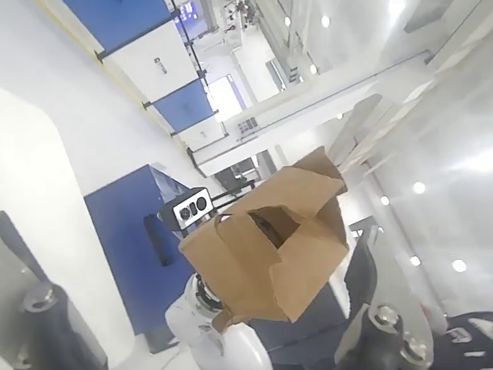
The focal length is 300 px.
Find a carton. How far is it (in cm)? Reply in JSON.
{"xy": [266, 254], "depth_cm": 20.2}
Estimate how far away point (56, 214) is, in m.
0.593
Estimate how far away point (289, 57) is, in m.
6.366
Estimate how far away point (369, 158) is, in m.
7.953
